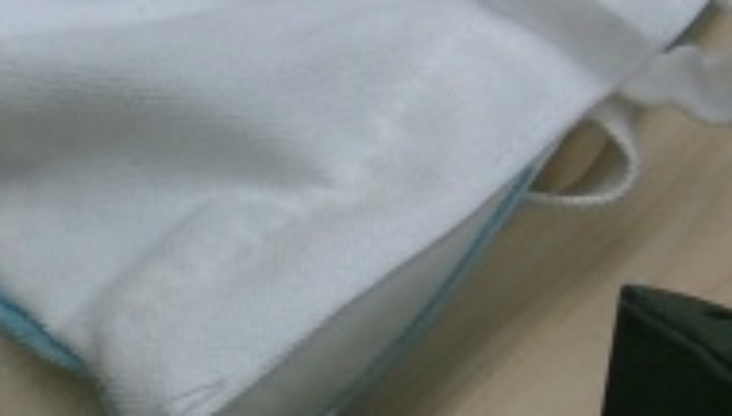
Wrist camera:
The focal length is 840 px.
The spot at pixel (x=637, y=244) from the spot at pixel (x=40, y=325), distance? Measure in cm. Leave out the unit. 12.3
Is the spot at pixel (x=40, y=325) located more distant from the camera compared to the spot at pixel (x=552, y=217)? Nope.
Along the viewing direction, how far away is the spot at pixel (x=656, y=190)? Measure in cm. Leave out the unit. 19.3
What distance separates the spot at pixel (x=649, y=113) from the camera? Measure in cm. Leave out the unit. 20.1
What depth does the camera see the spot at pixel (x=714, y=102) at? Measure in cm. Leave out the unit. 18.7
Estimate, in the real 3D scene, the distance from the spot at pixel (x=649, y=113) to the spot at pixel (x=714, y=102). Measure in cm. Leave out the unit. 1.6
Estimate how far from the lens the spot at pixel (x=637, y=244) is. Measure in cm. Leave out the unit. 18.6
